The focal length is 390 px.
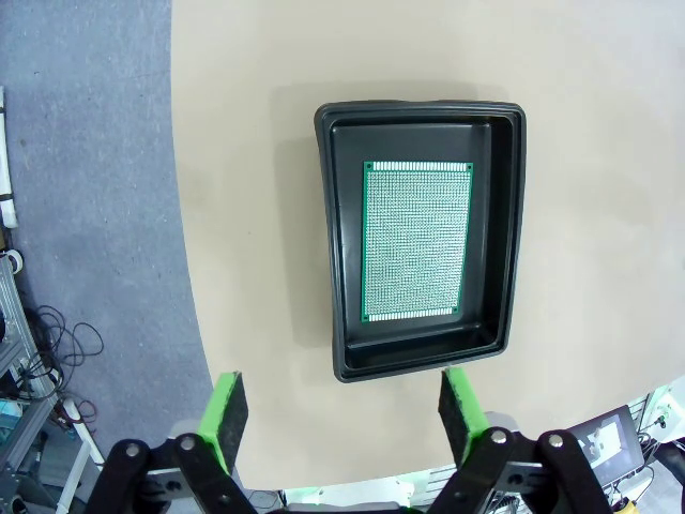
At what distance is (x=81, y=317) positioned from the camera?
3.732 feet

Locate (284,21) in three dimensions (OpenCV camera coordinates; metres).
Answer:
(-0.037, -0.151, 0.208)

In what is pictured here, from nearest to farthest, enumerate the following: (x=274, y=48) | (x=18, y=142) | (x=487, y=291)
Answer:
(x=274, y=48), (x=487, y=291), (x=18, y=142)

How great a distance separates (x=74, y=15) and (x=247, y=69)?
1119 mm

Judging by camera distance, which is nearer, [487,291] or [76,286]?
[487,291]

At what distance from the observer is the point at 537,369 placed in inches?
13.69

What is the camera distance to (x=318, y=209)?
256 millimetres

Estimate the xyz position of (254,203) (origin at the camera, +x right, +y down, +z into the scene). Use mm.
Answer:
(-59, -38, 248)

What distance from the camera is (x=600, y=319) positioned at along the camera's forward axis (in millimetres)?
341

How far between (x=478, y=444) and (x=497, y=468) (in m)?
0.011

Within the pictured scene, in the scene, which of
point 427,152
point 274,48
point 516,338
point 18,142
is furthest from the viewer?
point 18,142

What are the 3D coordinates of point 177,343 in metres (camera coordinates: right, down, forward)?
(-0.569, 0.279, 1.222)

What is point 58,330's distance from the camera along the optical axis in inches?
44.86

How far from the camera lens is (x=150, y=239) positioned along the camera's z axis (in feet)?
3.550

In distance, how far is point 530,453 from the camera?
0.306 ft

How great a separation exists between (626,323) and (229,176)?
43.4 cm

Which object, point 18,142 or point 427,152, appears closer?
point 427,152

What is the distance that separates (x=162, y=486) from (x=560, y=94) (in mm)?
341

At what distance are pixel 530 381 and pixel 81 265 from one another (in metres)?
1.284

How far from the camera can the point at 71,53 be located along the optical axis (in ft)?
2.694

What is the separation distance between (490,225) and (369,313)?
0.370 feet

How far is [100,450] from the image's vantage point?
1.367 meters

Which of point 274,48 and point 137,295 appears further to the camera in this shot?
point 137,295
